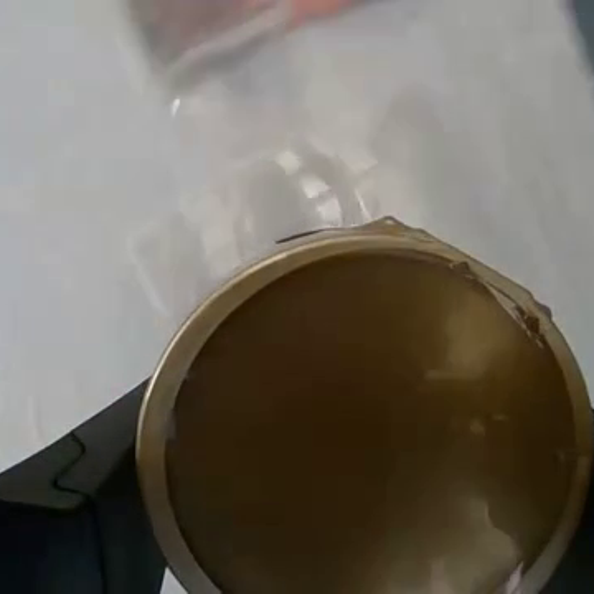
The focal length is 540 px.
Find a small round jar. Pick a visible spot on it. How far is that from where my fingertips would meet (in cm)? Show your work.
Where the fingertips would meet: at (338, 395), depth ≈ 11.0 cm
Small round jar: at (368, 419), depth ≈ 7.6 cm
Ahead = object depth − fingertip depth = 7.6 − 11.0 = -3.4 cm
Right of the fingertips ≈ 0.1 cm
Down from the fingertips ≈ -0.2 cm
Distance = √(ahead² + right² + down²) = √((-3.4)² + 0.1² + (-0.2)²) = 3.4 cm
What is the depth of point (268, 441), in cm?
7.5
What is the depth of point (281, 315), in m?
0.074
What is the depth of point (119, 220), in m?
0.228
